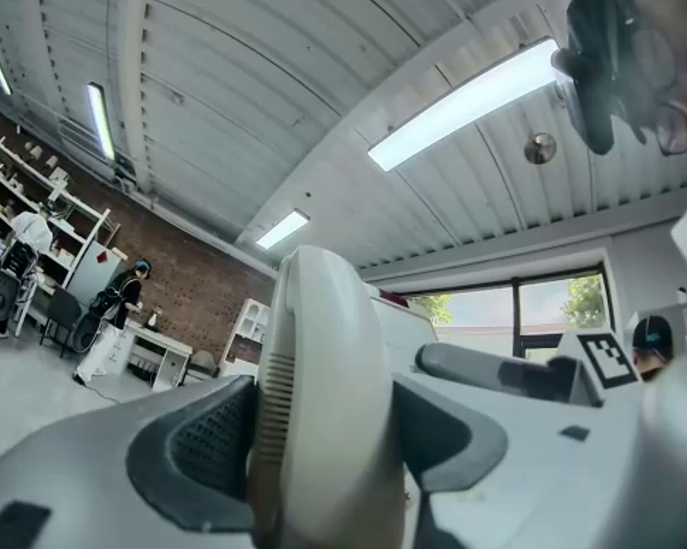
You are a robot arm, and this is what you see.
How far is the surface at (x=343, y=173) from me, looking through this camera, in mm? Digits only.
1885
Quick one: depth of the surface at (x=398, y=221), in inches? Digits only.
91
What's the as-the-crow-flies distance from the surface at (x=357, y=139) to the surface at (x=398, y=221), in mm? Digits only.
1046
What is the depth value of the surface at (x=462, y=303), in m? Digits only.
2.61
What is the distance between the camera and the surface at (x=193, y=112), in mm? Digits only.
1436
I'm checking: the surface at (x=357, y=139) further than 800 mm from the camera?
Yes
